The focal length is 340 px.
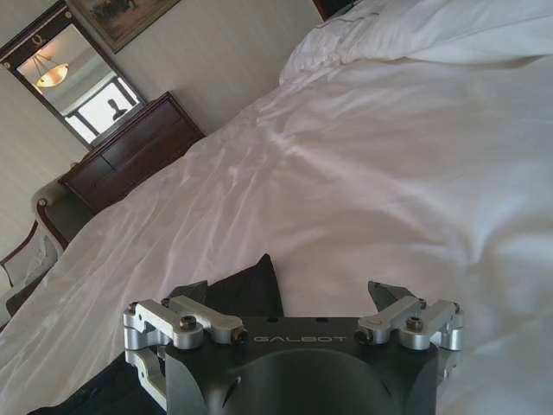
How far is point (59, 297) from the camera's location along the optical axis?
2.696ft

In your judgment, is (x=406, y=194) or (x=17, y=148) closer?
(x=406, y=194)

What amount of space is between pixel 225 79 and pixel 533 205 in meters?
3.316

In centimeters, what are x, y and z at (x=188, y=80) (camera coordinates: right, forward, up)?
(-78.9, 316.3, 121.3)

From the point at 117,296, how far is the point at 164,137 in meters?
2.452

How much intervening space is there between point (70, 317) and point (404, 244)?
24.48 inches

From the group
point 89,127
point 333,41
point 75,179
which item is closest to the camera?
point 333,41

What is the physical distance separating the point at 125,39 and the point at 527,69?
10.809 feet

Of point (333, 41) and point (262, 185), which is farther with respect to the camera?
point (333, 41)

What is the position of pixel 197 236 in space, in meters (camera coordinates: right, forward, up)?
(-0.123, 0.552, -0.042)

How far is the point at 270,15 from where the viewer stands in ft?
10.229

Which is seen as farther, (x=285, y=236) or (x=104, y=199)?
(x=104, y=199)

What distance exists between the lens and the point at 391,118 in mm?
450

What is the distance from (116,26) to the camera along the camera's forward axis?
2.874m

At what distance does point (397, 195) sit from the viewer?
1.052 ft

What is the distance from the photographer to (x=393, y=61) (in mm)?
639

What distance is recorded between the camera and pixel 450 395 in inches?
7.08

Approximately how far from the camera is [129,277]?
60.6 centimetres

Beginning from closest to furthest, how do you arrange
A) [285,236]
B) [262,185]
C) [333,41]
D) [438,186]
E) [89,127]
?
[438,186]
[285,236]
[262,185]
[333,41]
[89,127]

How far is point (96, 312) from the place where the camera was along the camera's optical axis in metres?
0.574

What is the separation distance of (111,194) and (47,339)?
250.4cm

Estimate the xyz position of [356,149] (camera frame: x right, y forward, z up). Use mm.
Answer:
(110, 447, 81)

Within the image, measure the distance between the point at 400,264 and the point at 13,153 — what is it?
12.241 ft
